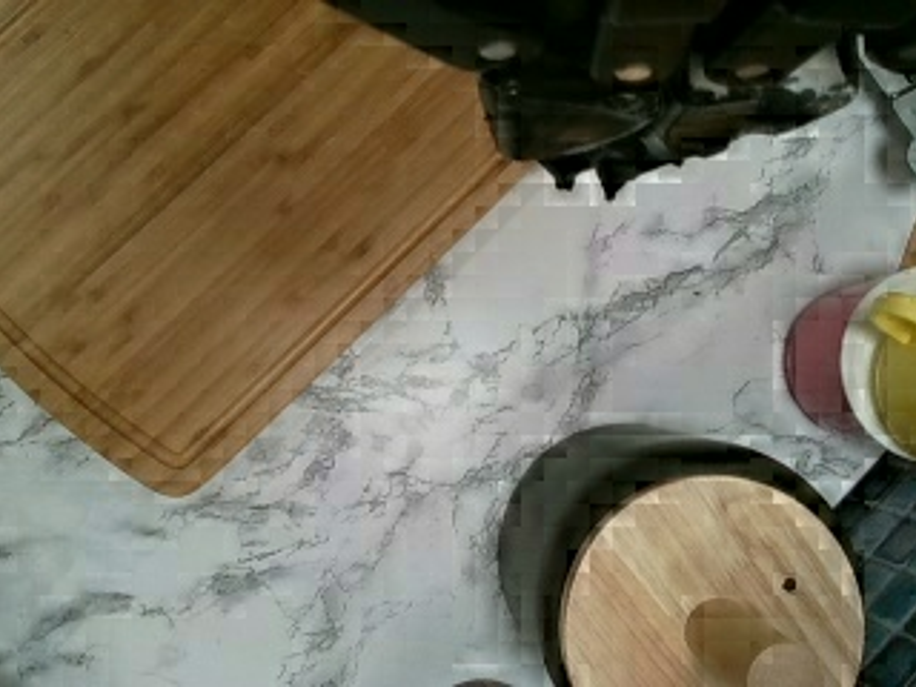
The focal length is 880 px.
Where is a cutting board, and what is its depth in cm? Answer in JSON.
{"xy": [167, 178], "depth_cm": 53.0}
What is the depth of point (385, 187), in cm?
54.2
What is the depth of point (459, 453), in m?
0.556
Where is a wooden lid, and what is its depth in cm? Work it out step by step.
Position in the image: (714, 545)
Edges: (571, 581), (854, 581)
Span in pixels = 854 − 571 = 283 px
Physical span ≈ 13.5 cm
Distance from the camera = focal length × physical span ÷ span in pixels = 880 × 13.5 ÷ 283 = 42.0 cm
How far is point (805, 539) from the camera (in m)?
0.411
